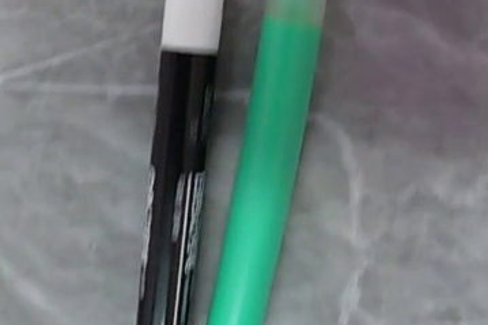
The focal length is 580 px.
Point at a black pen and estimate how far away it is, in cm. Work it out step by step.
Pixel: (176, 208)
Edges: (151, 167), (206, 172)
Size in the image = √((206 − 151)² + (172 − 167)²) = 55 px
Actual size ≈ 1.4 cm
Depth = focal length × actual size ÷ size in the image = 580 × 1.4 ÷ 55 = 14.8 cm
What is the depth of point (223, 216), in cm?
15.9
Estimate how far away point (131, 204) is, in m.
0.165
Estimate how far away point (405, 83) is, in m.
0.143
